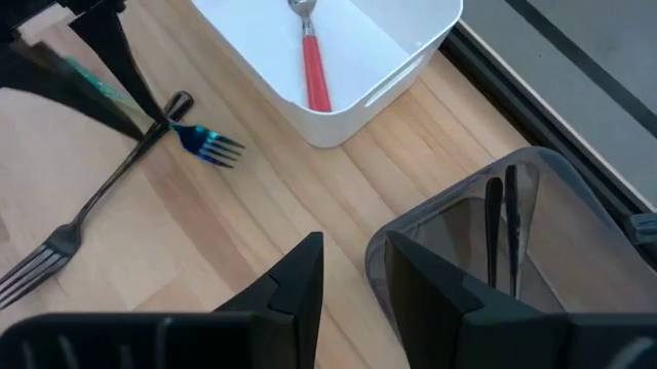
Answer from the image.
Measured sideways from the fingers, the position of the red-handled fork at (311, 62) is 23 millimetres left.
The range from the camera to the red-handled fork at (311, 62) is 289 millimetres.
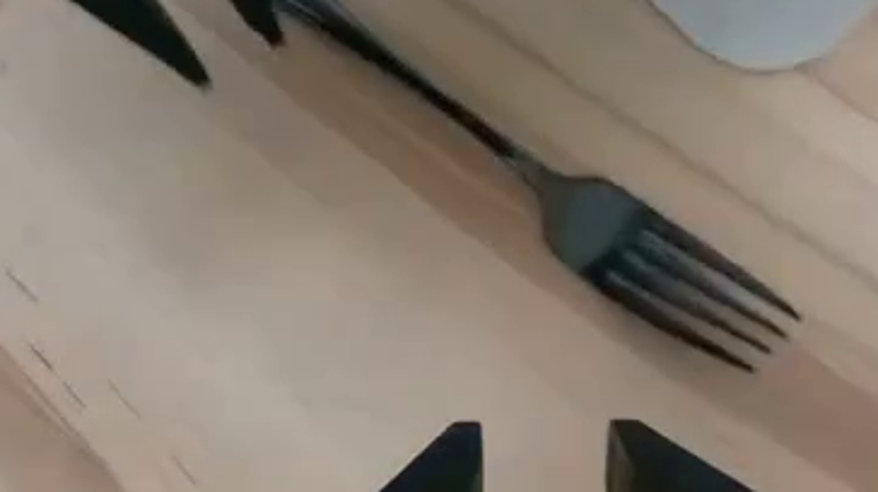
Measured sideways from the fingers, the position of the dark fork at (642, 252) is 31 millimetres right.
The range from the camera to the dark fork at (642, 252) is 199 millimetres.
